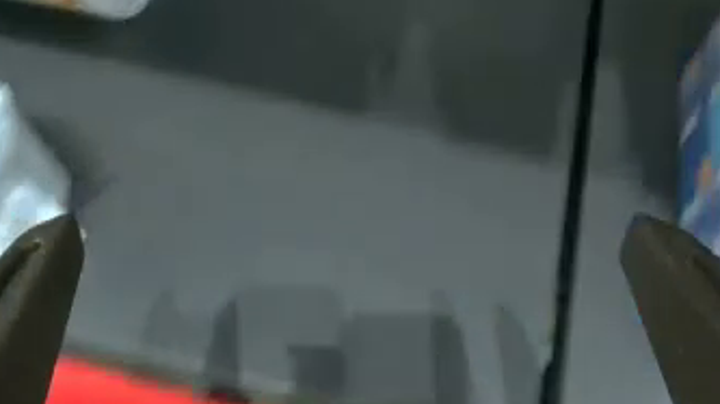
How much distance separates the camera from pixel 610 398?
0.27 m

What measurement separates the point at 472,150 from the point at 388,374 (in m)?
0.11

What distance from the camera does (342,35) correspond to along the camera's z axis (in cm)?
35.3

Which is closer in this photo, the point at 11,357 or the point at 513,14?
the point at 11,357

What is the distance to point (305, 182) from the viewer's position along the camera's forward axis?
30.8 centimetres

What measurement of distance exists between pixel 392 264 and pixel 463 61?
11.4 centimetres

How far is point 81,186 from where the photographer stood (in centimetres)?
30.1

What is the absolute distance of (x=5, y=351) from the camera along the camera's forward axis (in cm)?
8.9

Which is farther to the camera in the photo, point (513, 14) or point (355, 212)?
point (513, 14)

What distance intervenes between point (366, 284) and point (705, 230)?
0.13m

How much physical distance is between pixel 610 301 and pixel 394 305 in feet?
0.28

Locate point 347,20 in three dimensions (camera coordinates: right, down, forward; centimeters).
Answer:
(-0.7, -8.8, 35.8)

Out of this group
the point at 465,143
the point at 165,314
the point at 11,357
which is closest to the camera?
the point at 11,357

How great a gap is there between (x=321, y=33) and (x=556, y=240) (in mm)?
150

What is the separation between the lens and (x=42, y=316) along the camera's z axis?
10.4cm

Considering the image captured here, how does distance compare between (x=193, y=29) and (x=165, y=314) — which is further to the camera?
(x=193, y=29)

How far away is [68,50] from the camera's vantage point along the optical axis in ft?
1.12

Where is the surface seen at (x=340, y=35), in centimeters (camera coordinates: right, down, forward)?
(-1.0, -8.0, 35.3)

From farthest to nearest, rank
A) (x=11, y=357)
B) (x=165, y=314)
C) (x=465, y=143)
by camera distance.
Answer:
1. (x=465, y=143)
2. (x=165, y=314)
3. (x=11, y=357)

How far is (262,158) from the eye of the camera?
1.026ft

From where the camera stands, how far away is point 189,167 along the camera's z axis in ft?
1.01

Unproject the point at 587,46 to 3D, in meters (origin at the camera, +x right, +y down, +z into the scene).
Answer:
(0.108, -0.074, 0.359)

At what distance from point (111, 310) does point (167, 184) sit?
0.201 feet
